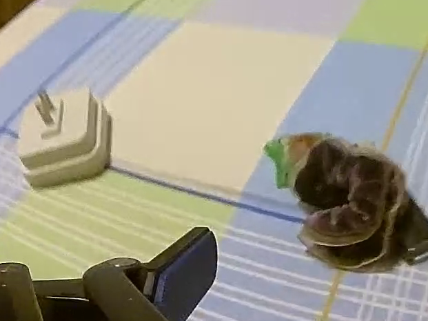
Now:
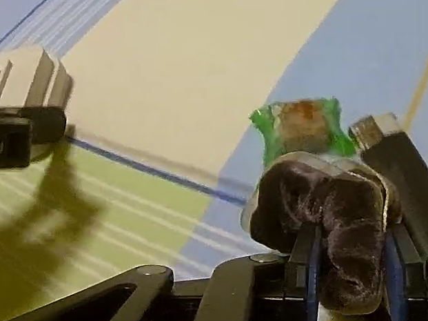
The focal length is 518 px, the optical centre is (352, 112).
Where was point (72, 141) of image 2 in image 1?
[114, 168]
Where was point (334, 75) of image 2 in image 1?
[325, 115]
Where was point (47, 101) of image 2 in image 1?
[98, 134]
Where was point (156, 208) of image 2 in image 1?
[192, 216]
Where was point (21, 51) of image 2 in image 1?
[68, 96]
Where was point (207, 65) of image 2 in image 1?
[224, 110]
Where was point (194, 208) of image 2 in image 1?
[223, 214]
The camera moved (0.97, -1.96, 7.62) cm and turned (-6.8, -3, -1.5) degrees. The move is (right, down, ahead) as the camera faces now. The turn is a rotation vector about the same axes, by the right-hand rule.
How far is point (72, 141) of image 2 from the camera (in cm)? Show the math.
In image 1: (114, 168)
Lens distortion: too large to triangulate
Depth by eye ≈ 24.5 cm
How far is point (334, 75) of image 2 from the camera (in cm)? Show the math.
In image 1: (325, 115)
Lens distortion: small
With the camera's turn undone = (325, 115) rotated by (6.8, 3, 1.5) degrees = (353, 53)
Parallax in y = 53 - 75 = -22 px
Pixels from centre = 53 - 112 = -59 px
Depth = (focal length * move down - pixels from centre * move ahead) / parallax = (518 * (-1.96) - (-59) * 7.62) / (-22) = (-1015.28 - (-449.58)) / (-22) = -565.7 / (-22) = 25.7 cm
